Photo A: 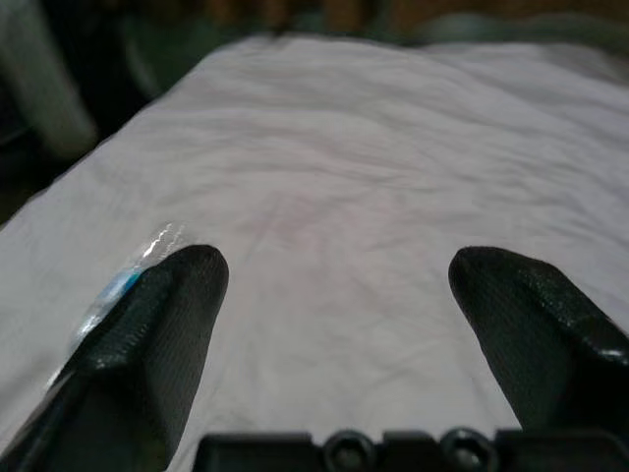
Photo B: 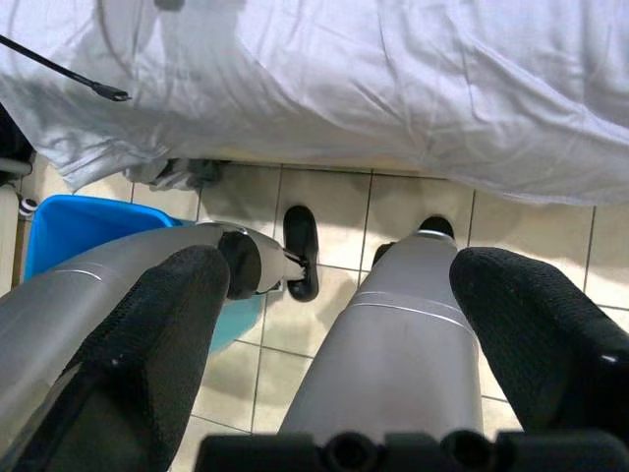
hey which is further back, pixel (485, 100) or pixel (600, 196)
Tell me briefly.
Pixel (600, 196), by depth.
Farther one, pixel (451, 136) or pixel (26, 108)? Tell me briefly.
Farther: pixel (26, 108)
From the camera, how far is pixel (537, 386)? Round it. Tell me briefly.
Approximately 7 cm.
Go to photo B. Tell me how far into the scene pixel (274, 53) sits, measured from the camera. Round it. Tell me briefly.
Estimated at 33 cm.
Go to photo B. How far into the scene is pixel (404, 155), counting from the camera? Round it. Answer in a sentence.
The camera is 40 cm from pixel (404, 155).
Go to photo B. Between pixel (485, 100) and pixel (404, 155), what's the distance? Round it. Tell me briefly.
11 cm
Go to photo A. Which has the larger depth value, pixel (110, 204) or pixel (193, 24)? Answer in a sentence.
I think pixel (193, 24).
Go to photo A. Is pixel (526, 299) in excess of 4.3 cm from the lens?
yes
